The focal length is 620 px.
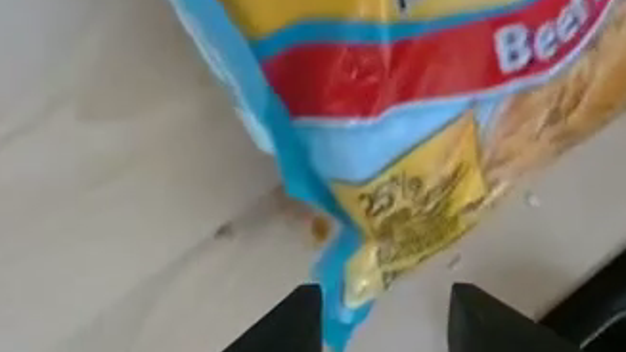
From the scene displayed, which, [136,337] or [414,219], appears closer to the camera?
[414,219]

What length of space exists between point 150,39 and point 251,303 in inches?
2.94

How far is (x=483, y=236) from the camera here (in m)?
0.193

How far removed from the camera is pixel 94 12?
0.145 metres

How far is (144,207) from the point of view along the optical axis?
15.7 cm

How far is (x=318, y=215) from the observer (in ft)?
0.562

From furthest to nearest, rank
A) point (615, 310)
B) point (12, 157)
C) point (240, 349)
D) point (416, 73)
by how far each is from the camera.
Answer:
point (615, 310)
point (12, 157)
point (416, 73)
point (240, 349)

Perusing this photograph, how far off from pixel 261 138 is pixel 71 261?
0.061 meters

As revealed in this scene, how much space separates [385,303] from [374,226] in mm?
67

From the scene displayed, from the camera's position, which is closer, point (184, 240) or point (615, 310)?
point (184, 240)

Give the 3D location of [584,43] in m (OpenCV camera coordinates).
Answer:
(0.060, -0.029, 0.135)

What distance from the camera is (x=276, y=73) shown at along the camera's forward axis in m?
0.114

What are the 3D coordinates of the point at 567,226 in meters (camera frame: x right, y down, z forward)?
(0.085, 0.017, 0.204)

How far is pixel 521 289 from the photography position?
20.2cm

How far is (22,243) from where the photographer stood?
5.88 inches

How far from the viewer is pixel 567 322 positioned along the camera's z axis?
20.6 cm

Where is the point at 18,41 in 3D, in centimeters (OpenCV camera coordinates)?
(-6.6, -3.0, 14.1)

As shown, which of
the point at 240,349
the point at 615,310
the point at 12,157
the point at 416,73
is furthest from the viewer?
the point at 615,310

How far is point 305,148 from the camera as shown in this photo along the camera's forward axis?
0.122m

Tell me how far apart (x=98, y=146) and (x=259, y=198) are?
43 mm

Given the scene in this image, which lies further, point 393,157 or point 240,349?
point 393,157

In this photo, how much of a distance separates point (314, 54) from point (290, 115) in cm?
1.3

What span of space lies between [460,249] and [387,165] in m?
0.080
